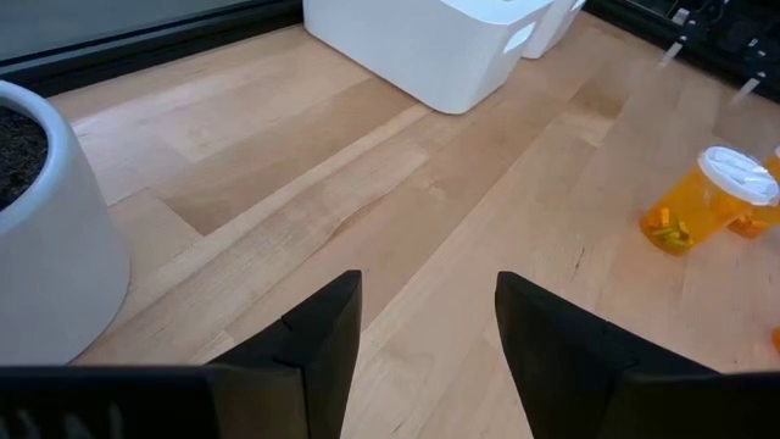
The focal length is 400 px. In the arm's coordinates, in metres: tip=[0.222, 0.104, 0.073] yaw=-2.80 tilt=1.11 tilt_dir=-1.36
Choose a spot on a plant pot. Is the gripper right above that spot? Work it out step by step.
Plant pot: pixel (63, 251)
Going straight down, the gripper lands at: (368, 394)
Error right in the picture ≈ -0.111 m
Error up in the picture ≈ 0.018 m
Picture right, in the arm's axes = (cos(yaw), sin(yaw)) = (cos(-2.80), sin(-2.80)) = (-0.942, -0.335)
Picture up, in the arm's axes = (-sin(yaw), cos(yaw)) = (0.335, -0.942)
Move = error right × picture right + error up × picture up = -0.111 × (-0.942, -0.335) + 0.018 × (0.335, -0.942) = (0.111, 0.020) m
New position = tip + move = (0.222, 0.104) + (0.111, 0.020) = (0.333, 0.124) m
Distance to move = √(0.111² + 0.020²) = 0.113 m
Lined up (within 0.02 m)? 0.113 ≥ 0.02, so no
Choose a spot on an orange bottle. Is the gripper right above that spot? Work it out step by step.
Orange bottle: pixel (729, 184)
Going straight down, the gripper lands at: (368, 394)
Error right in the picture ≈ 0.200 m
Error up in the picture ≈ 0.116 m
Picture right, in the arm's axes = (cos(yaw), sin(yaw)) = (cos(-2.80), sin(-2.80)) = (-0.942, -0.335)
Picture up, in the arm's axes = (-sin(yaw), cos(yaw)) = (0.335, -0.942)
Move = error right × picture right + error up × picture up = 0.200 × (-0.942, -0.335) + 0.116 × (0.335, -0.942) = (-0.150, -0.176) m
New position = tip + move = (0.222, 0.104) + (-0.150, -0.176) = (0.072, -0.072) m
Distance to move = √((-0.150)² + (-0.176)²) = 0.231 m
Lined up (within 0.02 m)? 0.231 ≥ 0.02, so no
